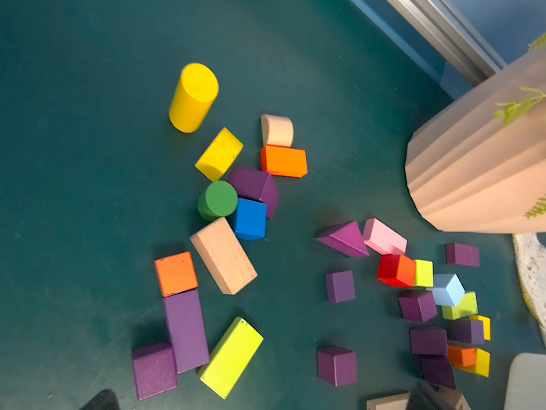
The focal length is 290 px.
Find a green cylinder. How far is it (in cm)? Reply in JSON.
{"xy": [219, 198], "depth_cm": 25.5}
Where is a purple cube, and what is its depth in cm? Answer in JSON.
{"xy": [337, 359], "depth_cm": 29.1}
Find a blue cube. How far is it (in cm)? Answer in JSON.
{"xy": [250, 214], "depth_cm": 26.7}
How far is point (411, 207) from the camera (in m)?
0.41
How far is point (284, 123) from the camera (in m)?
0.31
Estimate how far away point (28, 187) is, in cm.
22.2
